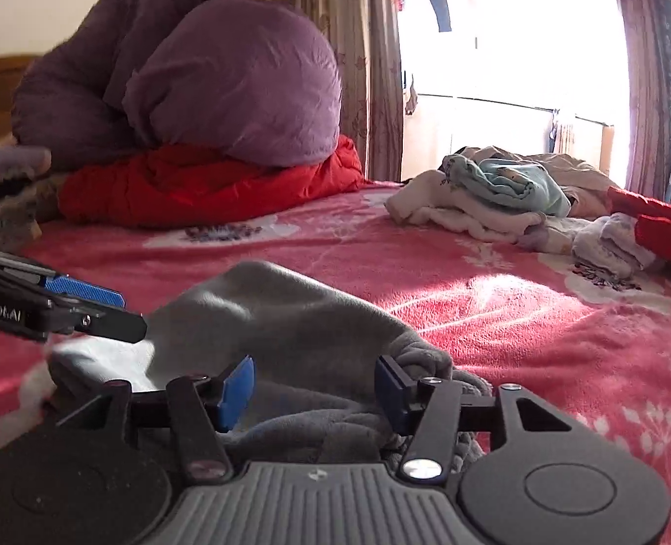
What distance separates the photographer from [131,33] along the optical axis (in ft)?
1.906

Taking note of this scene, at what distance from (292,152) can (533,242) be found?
46.2cm

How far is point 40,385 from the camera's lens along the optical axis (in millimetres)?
202

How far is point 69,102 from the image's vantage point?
59.8 cm

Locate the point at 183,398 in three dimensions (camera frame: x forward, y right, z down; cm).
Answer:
(8.1, -3.7, 3.1)

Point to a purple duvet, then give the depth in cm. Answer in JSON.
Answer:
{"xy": [231, 88], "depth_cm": 53.9}

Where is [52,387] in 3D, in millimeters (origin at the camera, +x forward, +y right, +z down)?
(203, -211, 87)

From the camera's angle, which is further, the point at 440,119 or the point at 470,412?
the point at 440,119

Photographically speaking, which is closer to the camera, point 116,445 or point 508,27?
point 116,445

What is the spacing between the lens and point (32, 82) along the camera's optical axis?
0.540 m

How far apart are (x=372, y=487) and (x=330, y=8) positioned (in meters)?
2.378

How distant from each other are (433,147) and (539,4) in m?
1.846

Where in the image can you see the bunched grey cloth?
[300, 319]

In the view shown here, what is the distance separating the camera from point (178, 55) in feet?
1.685

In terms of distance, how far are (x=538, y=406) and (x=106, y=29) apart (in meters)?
0.979

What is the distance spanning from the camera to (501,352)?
255 mm

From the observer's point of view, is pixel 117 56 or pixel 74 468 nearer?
pixel 74 468

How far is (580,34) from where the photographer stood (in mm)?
2158

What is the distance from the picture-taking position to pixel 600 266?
1.382 feet

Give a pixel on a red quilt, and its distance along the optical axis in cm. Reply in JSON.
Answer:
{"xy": [202, 181], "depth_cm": 59.4}
